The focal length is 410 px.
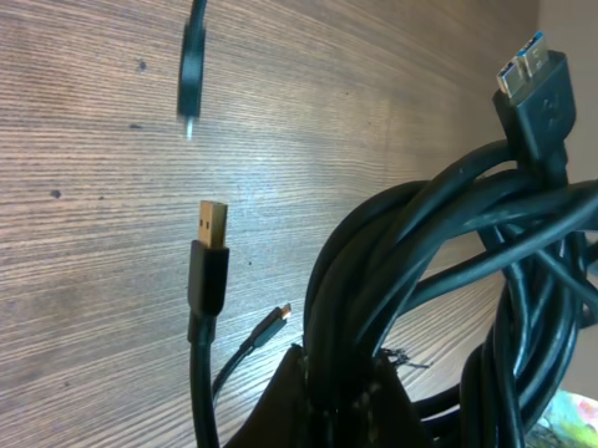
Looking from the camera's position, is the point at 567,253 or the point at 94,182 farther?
the point at 94,182

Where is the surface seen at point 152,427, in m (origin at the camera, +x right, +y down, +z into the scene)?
(-0.097, 0.136, 0.277)

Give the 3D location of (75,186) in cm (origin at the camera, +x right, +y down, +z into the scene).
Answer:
(-11.9, -2.0, 22.7)

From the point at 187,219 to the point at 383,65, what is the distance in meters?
0.25

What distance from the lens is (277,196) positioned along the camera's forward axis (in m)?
0.33

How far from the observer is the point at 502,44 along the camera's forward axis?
0.59m

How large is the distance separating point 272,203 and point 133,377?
6.01 inches

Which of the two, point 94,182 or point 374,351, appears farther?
point 94,182

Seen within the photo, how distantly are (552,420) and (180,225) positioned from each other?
8.440 feet

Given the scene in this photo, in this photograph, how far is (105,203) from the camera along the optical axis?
9.42 inches

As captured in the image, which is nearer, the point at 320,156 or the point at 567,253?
the point at 567,253

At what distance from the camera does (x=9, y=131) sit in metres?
0.20

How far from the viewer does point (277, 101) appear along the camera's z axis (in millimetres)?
313

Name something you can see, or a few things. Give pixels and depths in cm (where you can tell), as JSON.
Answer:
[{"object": "cables", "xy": [437, 274]}, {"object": "blue-tipped plug", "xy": [536, 86], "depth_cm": 9.0}, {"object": "gold USB plug", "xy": [213, 230]}]

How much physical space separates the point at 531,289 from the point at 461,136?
18.37 inches

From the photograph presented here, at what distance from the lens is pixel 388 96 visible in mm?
410

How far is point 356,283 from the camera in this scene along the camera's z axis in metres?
0.09

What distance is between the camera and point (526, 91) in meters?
0.09
